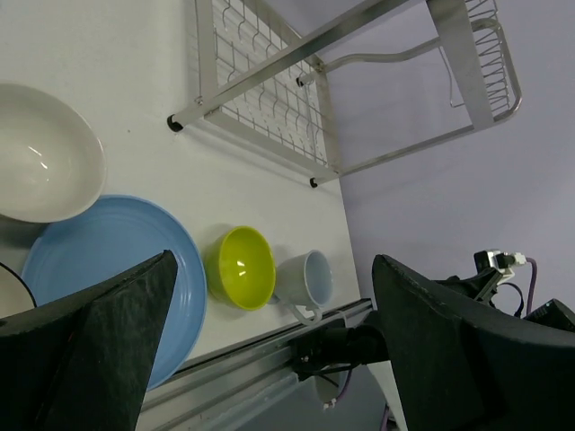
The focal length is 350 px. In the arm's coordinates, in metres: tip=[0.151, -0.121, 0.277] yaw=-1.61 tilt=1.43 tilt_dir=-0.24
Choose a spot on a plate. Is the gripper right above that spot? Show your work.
Plate: pixel (83, 250)
Where the gripper would land: (10, 314)
Offset right in the image ≈ 0.040 m
Offset up in the image ≈ 0.068 m
Image right, in the arm's axes = (cos(yaw), sin(yaw)) = (cos(-1.61), sin(-1.61)) = (-0.039, -0.999)
Image up, in the arm's axes = (-sin(yaw), cos(yaw)) = (0.999, -0.039)
Move = offset right × image right + offset up × image up = 0.040 × (-0.039, -0.999) + 0.068 × (0.999, -0.039) = (0.066, -0.043) m
Target = tip + move = (0.151, -0.121) + (0.066, -0.043) = (0.217, -0.164) m
Distance to move = √(0.066² + (-0.043)²) = 0.079 m
Lined up (within 0.02 m)? 0.079 ≥ 0.02, so no
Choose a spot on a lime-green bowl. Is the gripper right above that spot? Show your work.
Lime-green bowl: pixel (240, 267)
Where the gripper would land: (10, 314)
Offset right in the image ≈ 0.251 m
Offset up in the image ≈ 0.105 m
Image right, in the arm's axes = (cos(yaw), sin(yaw)) = (cos(-1.61), sin(-1.61)) = (-0.039, -0.999)
Image up, in the arm's axes = (-sin(yaw), cos(yaw)) = (0.999, -0.039)
Move = offset right × image right + offset up × image up = 0.251 × (-0.039, -0.999) + 0.105 × (0.999, -0.039) = (0.095, -0.255) m
Target = tip + move = (0.151, -0.121) + (0.095, -0.255) = (0.246, -0.376) m
Distance to move = √(0.095² + (-0.255)²) = 0.272 m
Lined up (within 0.02 m)? 0.272 ≥ 0.02, so no
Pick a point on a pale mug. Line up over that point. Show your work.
Pale mug: pixel (304, 283)
Where the gripper would land: (10, 314)
Offset right in the image ≈ 0.307 m
Offset up in the image ≈ 0.083 m
Image right, in the arm's axes = (cos(yaw), sin(yaw)) = (cos(-1.61), sin(-1.61)) = (-0.039, -0.999)
Image up, in the arm's axes = (-sin(yaw), cos(yaw)) = (0.999, -0.039)
Move = offset right × image right + offset up × image up = 0.307 × (-0.039, -0.999) + 0.083 × (0.999, -0.039) = (0.071, -0.310) m
Target = tip + move = (0.151, -0.121) + (0.071, -0.310) = (0.222, -0.431) m
Distance to move = √(0.071² + (-0.310)²) = 0.318 m
Lined up to begin with (within 0.02 m)? 0.318 ≥ 0.02, so no
